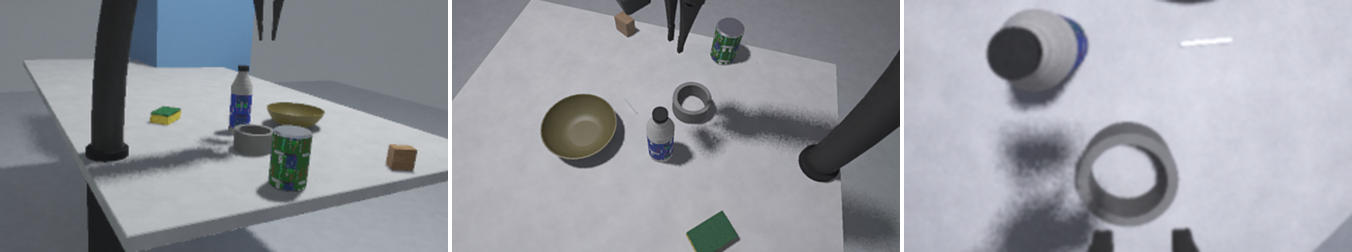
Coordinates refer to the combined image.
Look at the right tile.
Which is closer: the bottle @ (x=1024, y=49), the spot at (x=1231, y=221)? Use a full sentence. Depth-wise, of the bottle @ (x=1024, y=49) and the spot at (x=1231, y=221), the nearer is the bottle @ (x=1024, y=49).
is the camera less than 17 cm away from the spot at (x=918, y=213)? No.
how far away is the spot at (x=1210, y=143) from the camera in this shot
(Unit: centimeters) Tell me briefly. The camera depth at the spot at (x=1210, y=143) is 39.7 cm.
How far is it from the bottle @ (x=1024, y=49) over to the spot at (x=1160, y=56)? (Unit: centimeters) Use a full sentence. The bottle @ (x=1024, y=49) and the spot at (x=1160, y=56) sit about 20.2 cm from each other.
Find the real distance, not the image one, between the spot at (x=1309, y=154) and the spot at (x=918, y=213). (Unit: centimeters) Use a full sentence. As the crow flies, the spot at (x=1309, y=154) to the spot at (x=918, y=213) is 48.1 cm.
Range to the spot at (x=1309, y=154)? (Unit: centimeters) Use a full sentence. From the lens, the spot at (x=1309, y=154) is about 40.3 cm away.
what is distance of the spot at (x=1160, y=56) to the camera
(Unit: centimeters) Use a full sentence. The camera sees the spot at (x=1160, y=56) at a depth of 37.3 cm.
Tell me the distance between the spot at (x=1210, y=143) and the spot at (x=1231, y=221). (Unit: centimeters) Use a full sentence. The real-world distance between the spot at (x=1210, y=143) and the spot at (x=1231, y=221) is approximately 10.3 cm.
